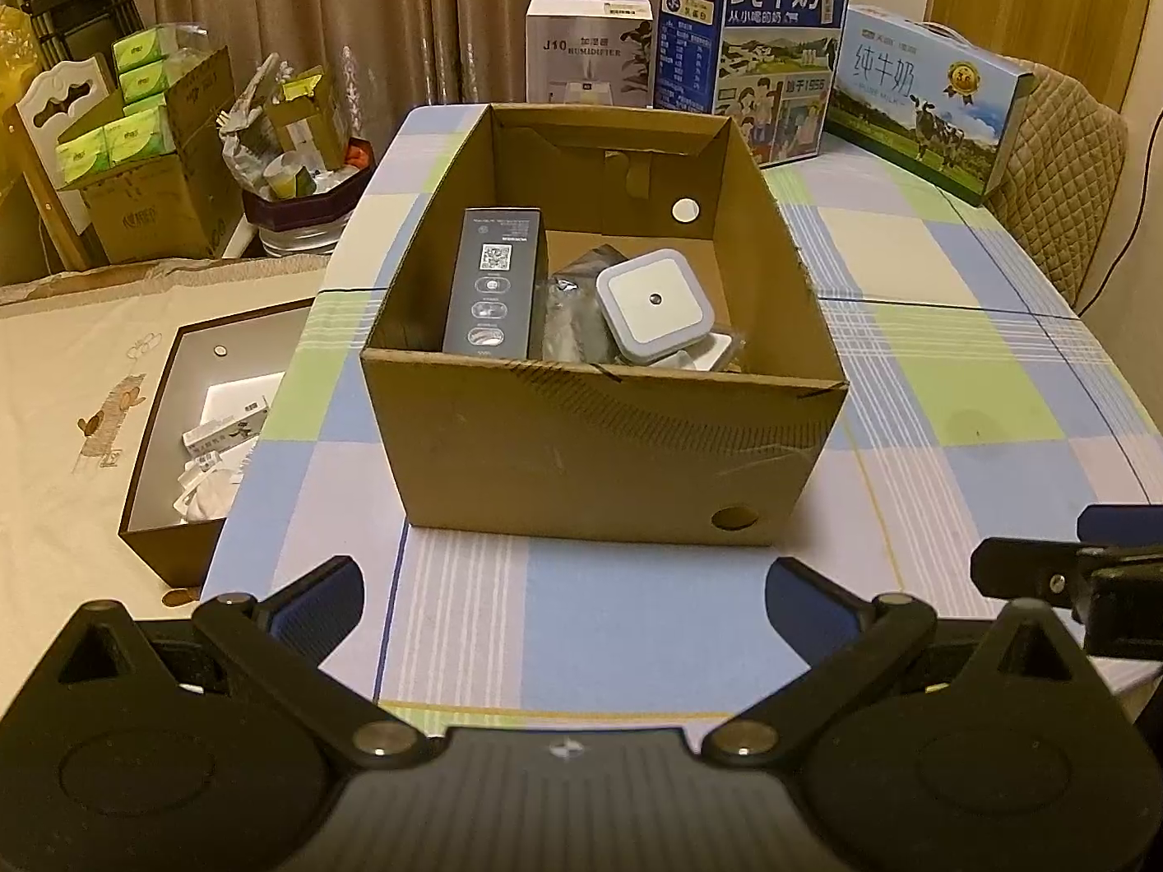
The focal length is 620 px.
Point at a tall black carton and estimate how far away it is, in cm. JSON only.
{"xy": [497, 280], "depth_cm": 31.0}
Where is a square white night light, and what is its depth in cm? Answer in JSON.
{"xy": [653, 300], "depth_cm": 38.3}
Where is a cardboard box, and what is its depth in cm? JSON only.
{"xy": [608, 444], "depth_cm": 27.7}
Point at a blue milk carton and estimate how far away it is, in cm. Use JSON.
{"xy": [756, 33], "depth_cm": 53.1}
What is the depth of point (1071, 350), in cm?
47.1
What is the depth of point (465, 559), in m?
0.331
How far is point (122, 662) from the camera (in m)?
0.067
